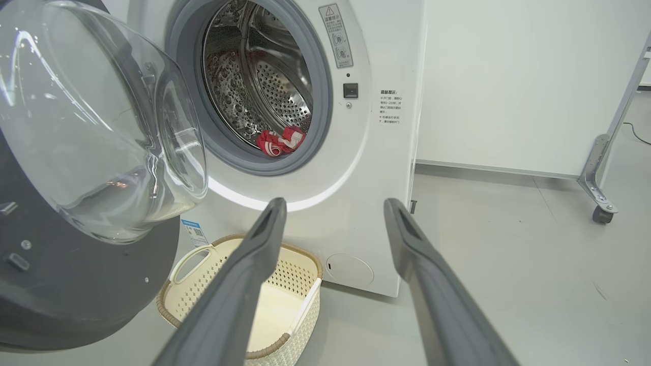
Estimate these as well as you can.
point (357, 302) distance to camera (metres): 0.59
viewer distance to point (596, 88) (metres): 0.69
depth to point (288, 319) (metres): 0.56
